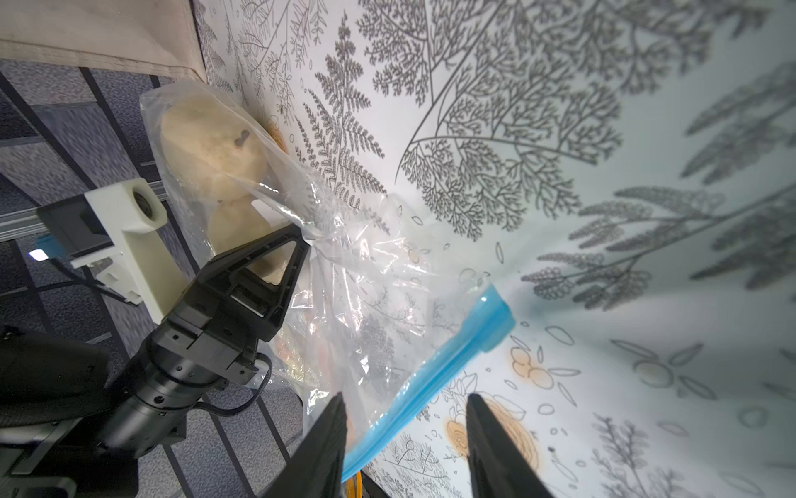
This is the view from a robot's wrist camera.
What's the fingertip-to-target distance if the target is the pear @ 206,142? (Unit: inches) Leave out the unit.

8.6

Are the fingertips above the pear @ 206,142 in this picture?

no

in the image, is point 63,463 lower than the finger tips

yes

